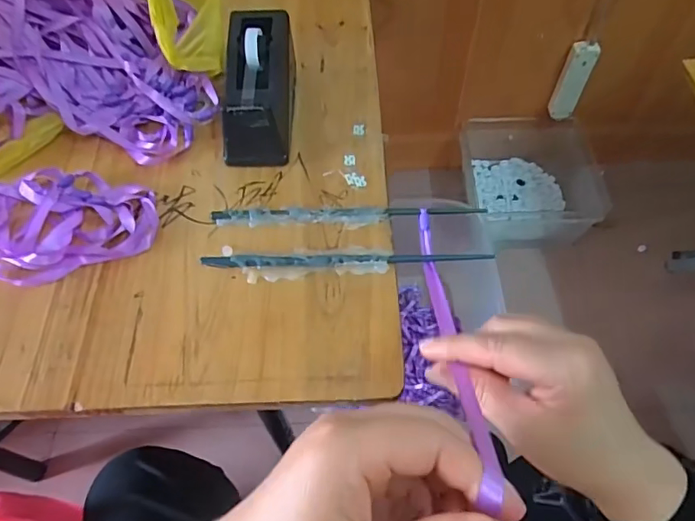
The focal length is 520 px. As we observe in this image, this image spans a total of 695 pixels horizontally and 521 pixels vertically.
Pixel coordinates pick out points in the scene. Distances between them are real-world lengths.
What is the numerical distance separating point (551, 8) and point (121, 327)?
1067 millimetres

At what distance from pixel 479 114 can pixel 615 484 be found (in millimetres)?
1132

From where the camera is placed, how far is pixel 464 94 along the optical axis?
123.2cm

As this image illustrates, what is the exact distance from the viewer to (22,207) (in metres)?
0.455

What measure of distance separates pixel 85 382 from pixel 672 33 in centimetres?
130.6

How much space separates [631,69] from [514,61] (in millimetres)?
285

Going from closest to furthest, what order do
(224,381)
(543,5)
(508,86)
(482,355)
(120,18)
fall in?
1. (482,355)
2. (224,381)
3. (120,18)
4. (543,5)
5. (508,86)

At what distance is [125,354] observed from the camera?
0.385m

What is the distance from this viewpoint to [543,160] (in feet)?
4.561

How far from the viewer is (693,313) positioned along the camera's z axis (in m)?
1.205

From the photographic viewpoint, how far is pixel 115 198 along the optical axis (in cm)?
46.0

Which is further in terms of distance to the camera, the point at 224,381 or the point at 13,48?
the point at 13,48

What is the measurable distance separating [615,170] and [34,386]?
52.56 inches

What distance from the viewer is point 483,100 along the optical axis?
4.085ft

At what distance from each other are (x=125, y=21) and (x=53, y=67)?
8.4 cm

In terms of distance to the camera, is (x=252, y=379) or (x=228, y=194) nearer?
(x=252, y=379)

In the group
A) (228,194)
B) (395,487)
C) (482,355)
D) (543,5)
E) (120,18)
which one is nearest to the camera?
(395,487)

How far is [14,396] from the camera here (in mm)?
371

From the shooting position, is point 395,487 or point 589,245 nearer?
point 395,487

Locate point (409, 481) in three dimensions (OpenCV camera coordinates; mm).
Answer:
(30, 107, 249)

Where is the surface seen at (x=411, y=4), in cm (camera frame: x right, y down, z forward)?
(13.6, -54.2, 109.4)

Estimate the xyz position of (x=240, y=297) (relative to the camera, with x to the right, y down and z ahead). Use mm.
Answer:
(-85, 30, 410)

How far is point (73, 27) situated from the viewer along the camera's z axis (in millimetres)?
508
